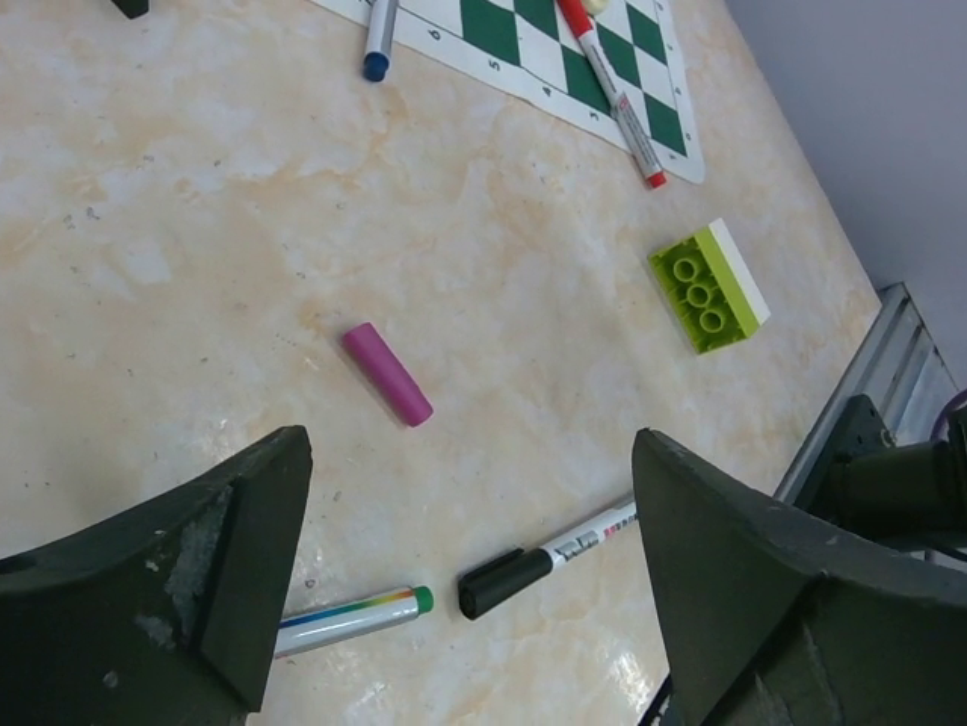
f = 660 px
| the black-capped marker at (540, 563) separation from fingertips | 0.115 meters |
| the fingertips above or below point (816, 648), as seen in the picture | Above |
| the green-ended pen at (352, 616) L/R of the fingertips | Left |
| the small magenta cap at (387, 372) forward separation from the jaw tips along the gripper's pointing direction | 0.065 meters |
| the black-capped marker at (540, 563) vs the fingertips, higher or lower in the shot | Lower |
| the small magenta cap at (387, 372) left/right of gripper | Left |
